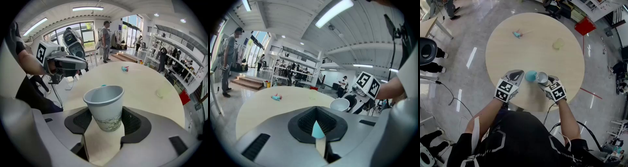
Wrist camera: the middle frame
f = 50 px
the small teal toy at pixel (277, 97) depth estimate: 0.321 meters
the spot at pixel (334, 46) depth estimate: 2.166 meters
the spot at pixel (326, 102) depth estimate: 0.549 meters
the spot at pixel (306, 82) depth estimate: 2.408 meters
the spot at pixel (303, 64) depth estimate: 2.137 meters
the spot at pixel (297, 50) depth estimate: 1.720 meters
